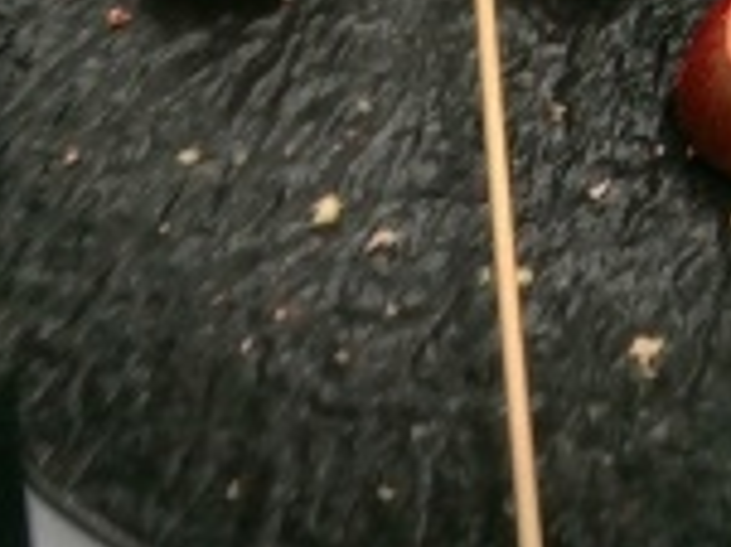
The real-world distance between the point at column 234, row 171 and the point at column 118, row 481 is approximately 5.3 cm.
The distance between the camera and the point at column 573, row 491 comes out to 13.5 cm.
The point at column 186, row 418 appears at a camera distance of 13.6 cm.
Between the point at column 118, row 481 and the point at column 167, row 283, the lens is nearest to the point at column 118, row 481.
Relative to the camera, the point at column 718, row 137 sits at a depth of 15.7 cm.
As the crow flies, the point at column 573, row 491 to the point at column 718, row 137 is 5.8 cm.
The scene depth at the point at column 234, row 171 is 16.0 cm.
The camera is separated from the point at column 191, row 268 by 15.0 cm.
